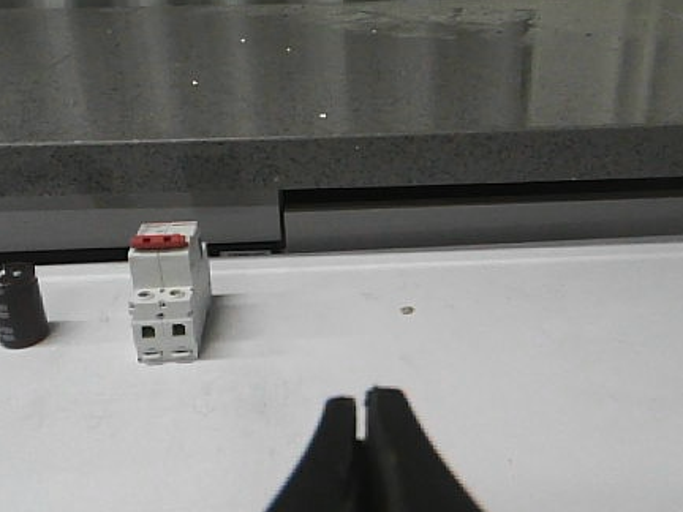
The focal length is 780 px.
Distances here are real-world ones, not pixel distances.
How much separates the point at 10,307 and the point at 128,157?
0.131 m

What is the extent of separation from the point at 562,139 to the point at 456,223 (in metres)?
0.099

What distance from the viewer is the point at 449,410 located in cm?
41.3

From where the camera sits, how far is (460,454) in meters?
0.381

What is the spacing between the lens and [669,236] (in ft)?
1.939

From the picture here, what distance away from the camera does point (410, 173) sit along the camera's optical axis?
55.3 cm

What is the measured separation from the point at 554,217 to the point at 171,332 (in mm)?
301

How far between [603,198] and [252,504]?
1.193 ft

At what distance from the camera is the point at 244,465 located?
1.248 feet

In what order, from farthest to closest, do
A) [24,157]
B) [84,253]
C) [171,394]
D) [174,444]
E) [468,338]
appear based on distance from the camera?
[84,253] → [24,157] → [468,338] → [171,394] → [174,444]

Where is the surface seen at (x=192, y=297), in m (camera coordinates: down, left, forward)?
(0.024, 0.087, 0.457)

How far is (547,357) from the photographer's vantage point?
17.83 inches

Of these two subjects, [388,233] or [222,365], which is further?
[388,233]

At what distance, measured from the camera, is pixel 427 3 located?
1.034 metres

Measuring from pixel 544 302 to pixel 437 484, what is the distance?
439 mm

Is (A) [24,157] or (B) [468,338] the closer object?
(B) [468,338]

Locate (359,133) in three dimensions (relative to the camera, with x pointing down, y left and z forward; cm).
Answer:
(-8.6, -1.3, 54.4)

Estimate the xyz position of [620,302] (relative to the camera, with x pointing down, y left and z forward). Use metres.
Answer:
(0.030, -0.182, 0.505)

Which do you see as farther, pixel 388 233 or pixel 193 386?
pixel 388 233

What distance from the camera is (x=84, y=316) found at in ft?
1.676

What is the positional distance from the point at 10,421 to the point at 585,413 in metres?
0.301

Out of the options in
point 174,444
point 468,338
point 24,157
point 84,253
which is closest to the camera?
point 174,444

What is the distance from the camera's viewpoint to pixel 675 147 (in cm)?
55.1
